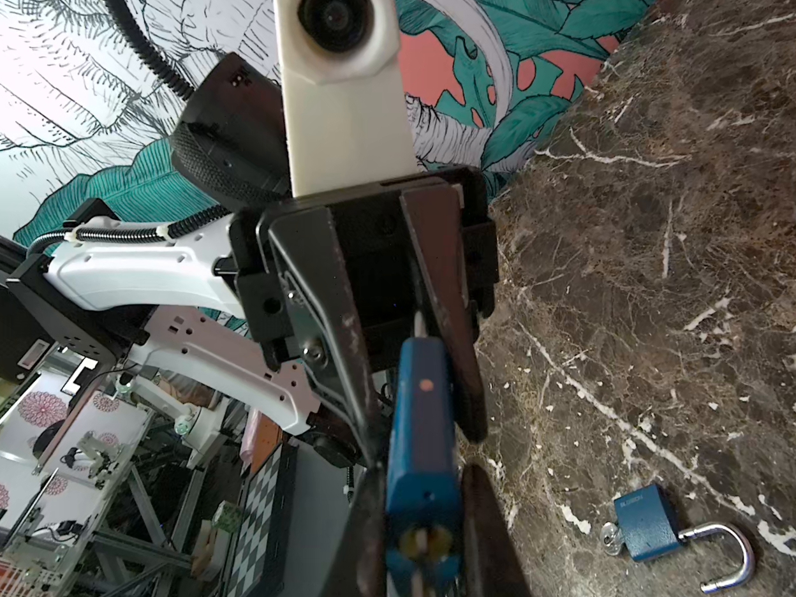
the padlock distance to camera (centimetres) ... 28.7
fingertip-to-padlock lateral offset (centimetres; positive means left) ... -15.6
